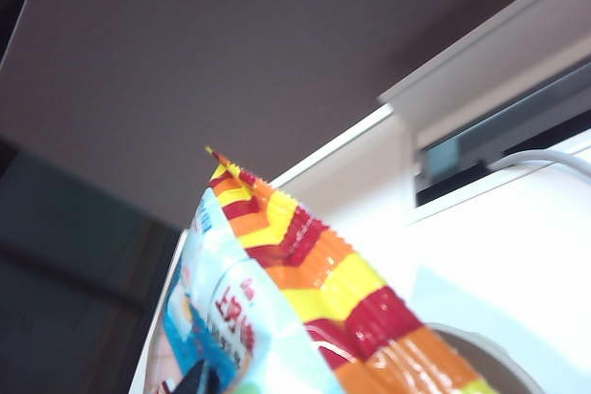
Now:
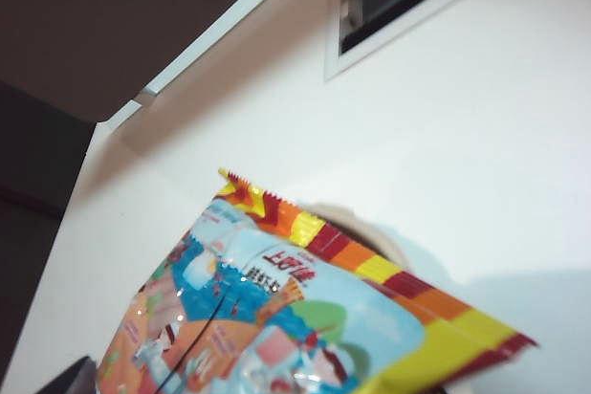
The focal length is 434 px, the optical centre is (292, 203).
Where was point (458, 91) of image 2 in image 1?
[520, 254]
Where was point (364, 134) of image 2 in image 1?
[445, 276]
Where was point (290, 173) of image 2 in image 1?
hidden
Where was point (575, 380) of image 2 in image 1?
out of view
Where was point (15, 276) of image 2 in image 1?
[75, 355]
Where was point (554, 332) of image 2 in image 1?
out of view
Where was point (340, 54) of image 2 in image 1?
[416, 206]
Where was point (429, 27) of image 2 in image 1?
[491, 196]
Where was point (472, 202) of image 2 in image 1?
[539, 346]
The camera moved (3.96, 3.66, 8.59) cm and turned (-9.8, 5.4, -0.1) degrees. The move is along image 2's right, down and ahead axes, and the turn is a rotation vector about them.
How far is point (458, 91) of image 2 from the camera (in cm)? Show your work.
Same point in image 1: (520, 254)
Lens distortion: small
With the camera's turn undone = (520, 254) rotated by (9.8, -5.4, 0.1) degrees = (469, 179)
Parallax in y = 179 - 91 = 88 px
Pixels from centre = 179 - 203 = -24 px
Depth = (focal length * move down - pixels from centre * move ahead) / parallax = (434 * 3.66 - (-24) * 8.59) / 88 = (1588.44 - (-206.16)) / 88 = 1794.6 / 88 = 20.4 cm
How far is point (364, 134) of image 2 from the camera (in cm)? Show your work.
Same point in image 1: (445, 276)
Lens distortion: small
With the camera's turn undone = (445, 276) rotated by (9.8, -5.4, 0.1) degrees = (398, 200)
Parallax in y = 200 - 134 = 66 px
Pixels from centre = 200 - 203 = -3 px
Depth = (focal length * move down - pixels from centre * move ahead) / parallax = (434 * 3.66 - (-3) * 8.59) / 66 = (1588.44 - (-25.77)) / 66 = 1614.21 / 66 = 24.5 cm
